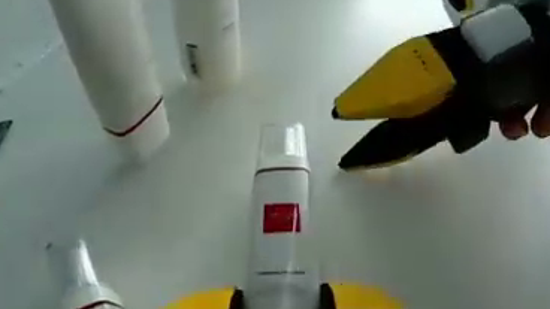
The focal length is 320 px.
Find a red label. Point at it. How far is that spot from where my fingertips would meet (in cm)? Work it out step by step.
Where the fingertips would meet: pixel (268, 263), depth ~ 12.4 cm
Red label: pixel (280, 217), depth ~ 12.5 cm
Forward = object depth - fingertip depth = 12.5 - 12.4 = 0.1 cm
Right of the fingertips ~ 0.5 cm
Down from the fingertips ~ -2.0 cm
Straight-line distance = sqrt(forward**2 + right**2 + down**2) = sqrt(0.1**2 + 0.5**2 + (-2.0)**2) = 2.1 cm
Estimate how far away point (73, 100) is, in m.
0.230
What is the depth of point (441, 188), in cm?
18.4
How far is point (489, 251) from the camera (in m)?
0.153
